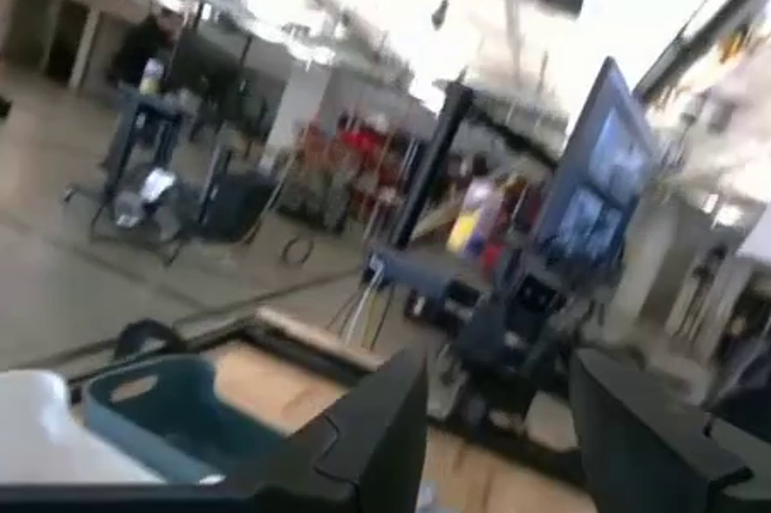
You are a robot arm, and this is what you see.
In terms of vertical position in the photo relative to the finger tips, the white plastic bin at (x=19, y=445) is further down.
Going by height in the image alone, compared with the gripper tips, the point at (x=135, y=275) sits higher.
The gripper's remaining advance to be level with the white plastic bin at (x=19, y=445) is 9.1 inches.
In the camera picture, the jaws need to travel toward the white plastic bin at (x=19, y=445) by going down.
